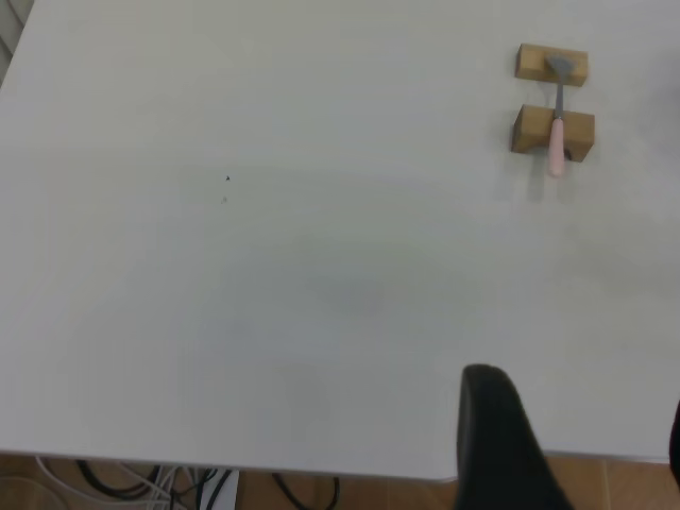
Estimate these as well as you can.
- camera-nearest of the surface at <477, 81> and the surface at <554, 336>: The surface at <554, 336>
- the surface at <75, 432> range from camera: 450 mm
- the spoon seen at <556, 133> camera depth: 531 mm
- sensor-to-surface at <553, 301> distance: 500 mm
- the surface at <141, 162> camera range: 548 mm
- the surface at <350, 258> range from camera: 512 mm
